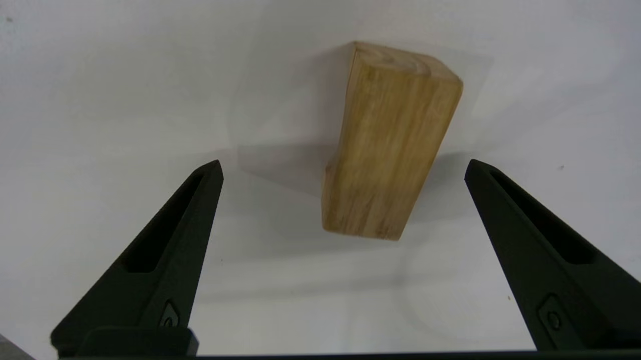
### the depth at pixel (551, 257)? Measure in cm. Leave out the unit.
7.8

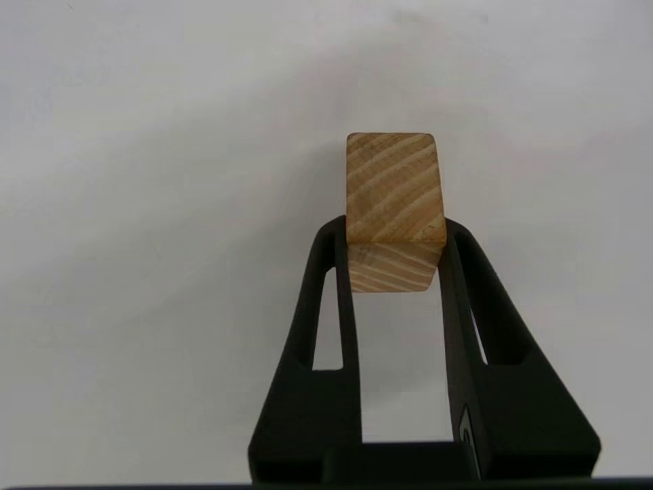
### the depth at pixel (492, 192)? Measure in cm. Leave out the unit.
16.2

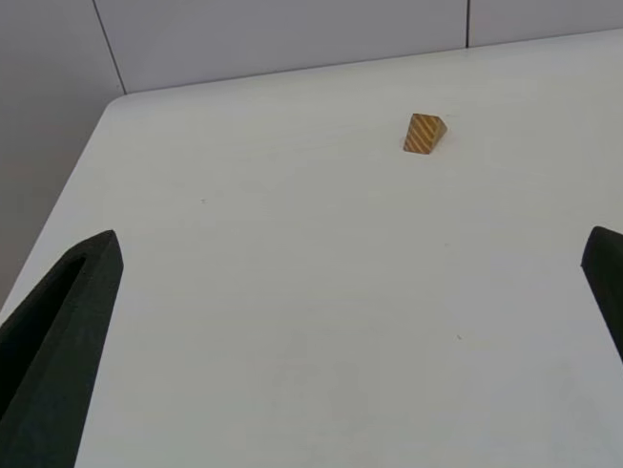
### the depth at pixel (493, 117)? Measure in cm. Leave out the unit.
58.3

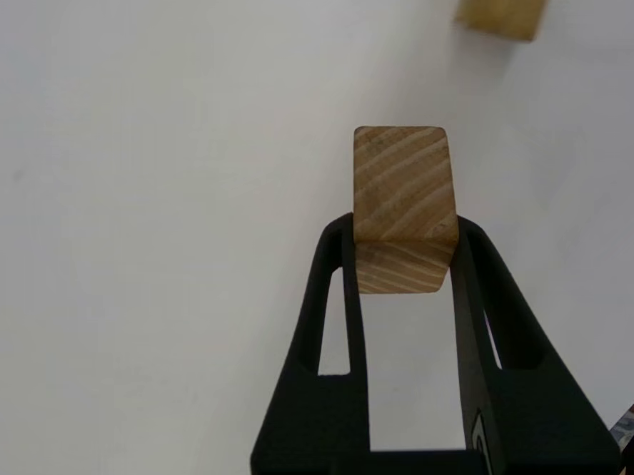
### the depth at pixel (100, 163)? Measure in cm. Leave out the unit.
29.4

